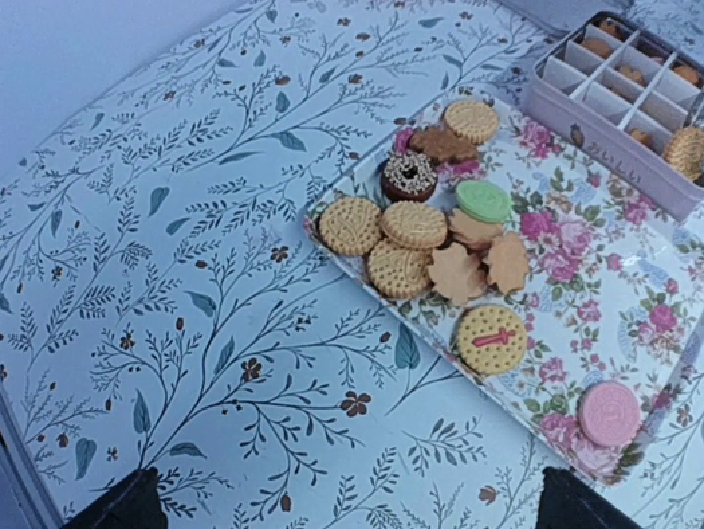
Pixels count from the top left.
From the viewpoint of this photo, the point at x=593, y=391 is 26.7 centimeters away.
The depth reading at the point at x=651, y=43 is 37.4 centimeters.
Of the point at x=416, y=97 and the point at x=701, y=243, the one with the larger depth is the point at x=416, y=97.
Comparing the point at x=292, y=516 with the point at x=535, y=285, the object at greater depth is the point at x=535, y=285.
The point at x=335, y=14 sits 48.4 centimeters from the camera.
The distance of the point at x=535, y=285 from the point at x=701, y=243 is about 15.8 centimeters.
